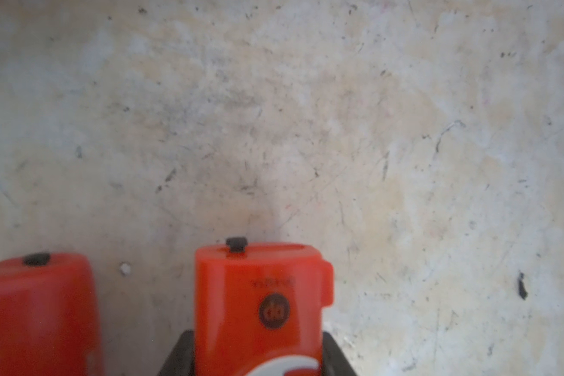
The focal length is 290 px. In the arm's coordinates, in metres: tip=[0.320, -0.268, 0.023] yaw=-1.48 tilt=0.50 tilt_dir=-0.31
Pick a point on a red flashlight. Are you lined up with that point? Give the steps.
Red flashlight: at (258, 295)
Where the gripper would land: (248, 339)
Error right in the picture ≈ -0.004 m
Error up in the picture ≈ 0.025 m
Picture right, in the arm's axes = (cos(yaw), sin(yaw)) = (cos(-1.48), sin(-1.48)) = (0.091, -0.996)
Picture up, in the arm's axes = (-sin(yaw), cos(yaw)) = (0.996, 0.091)
Move = error right × picture right + error up × picture up = -0.004 × (0.091, -0.996) + 0.025 × (0.996, 0.091) = (0.025, 0.006) m
Target = tip + move = (0.320, -0.268) + (0.025, 0.006) = (0.345, -0.262) m
Distance to move = √(0.025² + 0.006²) = 0.026 m
Lined up (within 0.02 m)? 0.026 ≥ 0.02, so no
